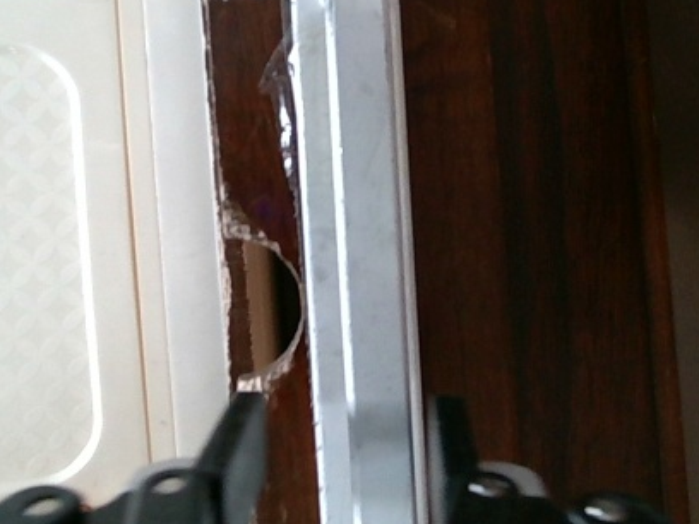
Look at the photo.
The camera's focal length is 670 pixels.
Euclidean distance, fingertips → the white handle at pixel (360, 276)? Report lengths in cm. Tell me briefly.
Close to 3.2 cm.

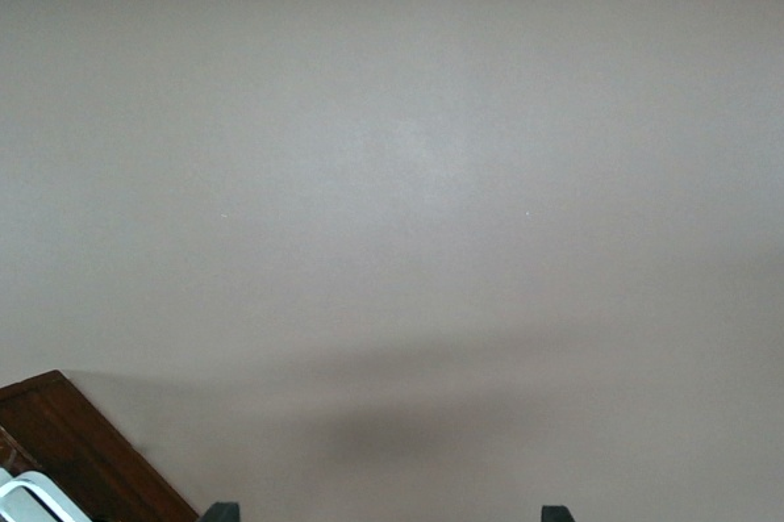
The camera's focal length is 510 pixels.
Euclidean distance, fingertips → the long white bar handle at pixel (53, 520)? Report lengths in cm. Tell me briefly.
Close to 44.3 cm.

